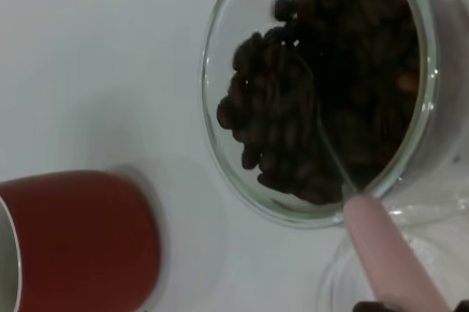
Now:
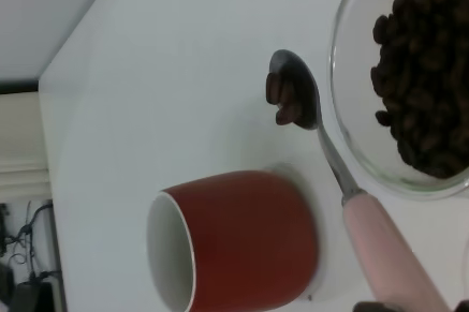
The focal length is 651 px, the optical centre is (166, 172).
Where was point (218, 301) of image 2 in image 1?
out of view
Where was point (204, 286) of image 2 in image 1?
[30, 302]
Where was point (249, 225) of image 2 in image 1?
[87, 234]
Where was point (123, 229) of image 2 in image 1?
out of view
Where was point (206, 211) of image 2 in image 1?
[40, 215]
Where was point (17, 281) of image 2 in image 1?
out of view
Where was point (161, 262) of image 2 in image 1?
out of view
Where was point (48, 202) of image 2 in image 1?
out of view
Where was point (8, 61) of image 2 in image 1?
out of view
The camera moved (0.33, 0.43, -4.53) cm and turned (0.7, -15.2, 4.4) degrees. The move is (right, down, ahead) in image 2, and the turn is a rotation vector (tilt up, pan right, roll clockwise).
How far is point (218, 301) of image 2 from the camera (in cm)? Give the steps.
Match in image 1: out of view, so can't triangulate
Estimated depth ≈ 38.0 cm
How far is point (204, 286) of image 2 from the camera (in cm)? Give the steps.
Match in image 1: (30, 302)
Lens distortion: small
Without the rotation = (30, 302) rotated by (-0.7, 15.2, -4.4) degrees = (215, 311)
Parallax in y = 311 - 286 = 25 px
Pixels from centre = 311 - 172 = 139 px
Depth = (focal length · move down - pixels from centre · move ahead) / parallax = (651 · 0.43 - 139 · (-4.53)) / 25 = (279.93 - (-629.67)) / 25 = 909.6 / 25 = 36.4 cm
